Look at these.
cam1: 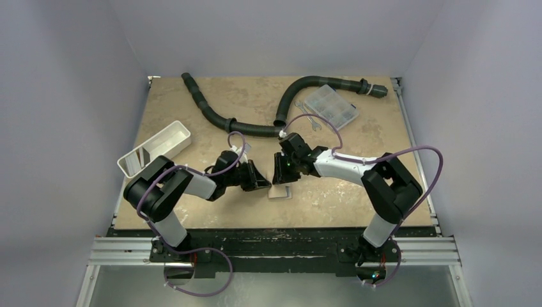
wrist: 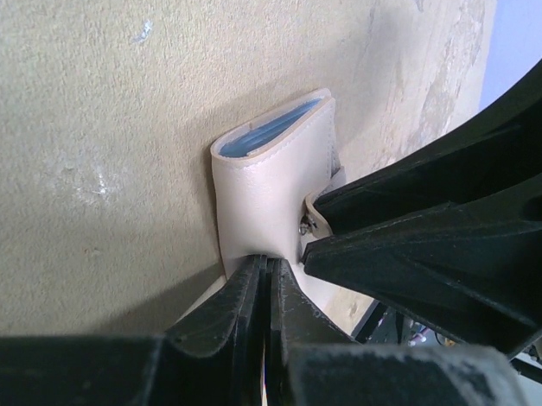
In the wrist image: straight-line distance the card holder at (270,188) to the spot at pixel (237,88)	4 centimeters.
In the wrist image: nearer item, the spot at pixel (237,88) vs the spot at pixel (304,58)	The spot at pixel (237,88).
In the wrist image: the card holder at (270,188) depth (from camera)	13 centimeters.
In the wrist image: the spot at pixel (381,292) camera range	14 centimeters.
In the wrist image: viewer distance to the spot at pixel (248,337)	8 centimeters.
